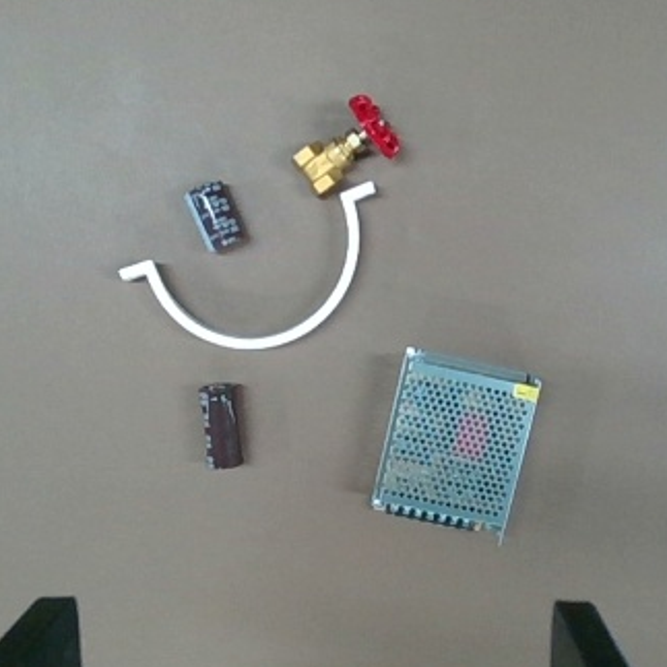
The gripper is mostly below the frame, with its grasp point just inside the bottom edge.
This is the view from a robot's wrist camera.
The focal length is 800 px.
### Forward gap along the approach axis between gripper tips and the perforated metal box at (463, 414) (mm)?
427 mm from the fingertips.

### Where's the perforated metal box relative to the claw, left or right?
Going by the photo, right.

